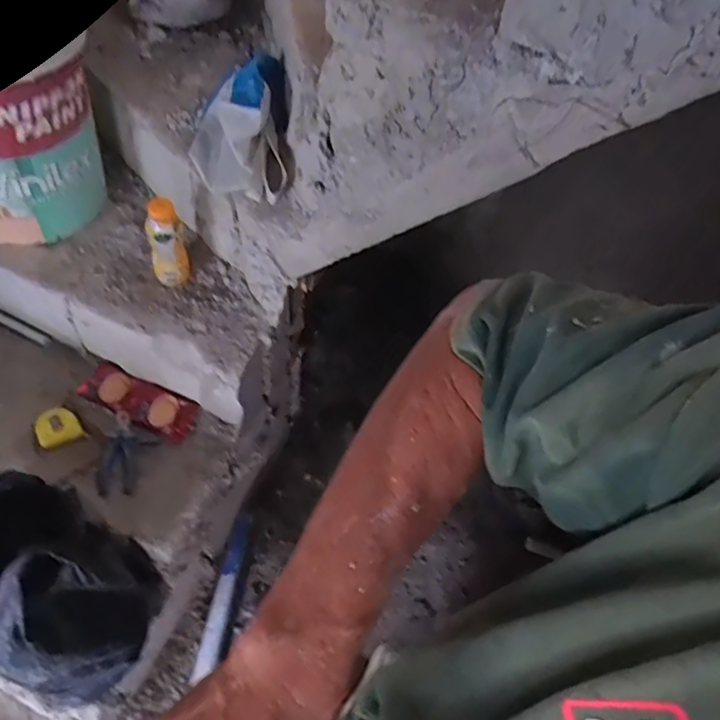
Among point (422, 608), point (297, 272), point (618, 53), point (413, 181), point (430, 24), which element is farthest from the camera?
point (422, 608)

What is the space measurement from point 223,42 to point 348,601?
4.076 ft

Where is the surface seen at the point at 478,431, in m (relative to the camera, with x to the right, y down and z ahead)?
(0.063, 0.038, 0.313)

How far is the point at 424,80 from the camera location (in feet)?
2.20

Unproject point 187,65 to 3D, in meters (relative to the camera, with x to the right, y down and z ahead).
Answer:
(-0.338, -0.577, 1.158)

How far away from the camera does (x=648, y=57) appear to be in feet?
1.83

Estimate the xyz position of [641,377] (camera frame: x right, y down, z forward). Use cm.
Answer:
(11.3, 0.7, 23.7)

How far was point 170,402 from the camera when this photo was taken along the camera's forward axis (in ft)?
3.58

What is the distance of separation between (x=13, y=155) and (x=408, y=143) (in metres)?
0.63

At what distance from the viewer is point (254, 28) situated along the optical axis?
1.24m

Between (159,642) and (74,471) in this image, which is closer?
(74,471)

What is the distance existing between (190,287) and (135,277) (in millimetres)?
98

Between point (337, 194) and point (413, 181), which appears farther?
point (337, 194)

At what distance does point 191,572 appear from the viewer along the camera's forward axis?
4.036ft

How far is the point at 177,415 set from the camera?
108.6cm

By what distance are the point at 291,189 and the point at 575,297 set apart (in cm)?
75.6

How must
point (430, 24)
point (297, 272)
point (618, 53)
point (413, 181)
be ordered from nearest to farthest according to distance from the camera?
point (618, 53) < point (430, 24) < point (413, 181) < point (297, 272)

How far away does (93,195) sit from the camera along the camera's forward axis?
1097 mm

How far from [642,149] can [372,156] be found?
0.65 metres

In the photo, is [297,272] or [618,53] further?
[297,272]

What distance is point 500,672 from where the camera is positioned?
0.979 ft

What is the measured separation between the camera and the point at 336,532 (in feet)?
0.99

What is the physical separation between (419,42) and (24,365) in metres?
0.92
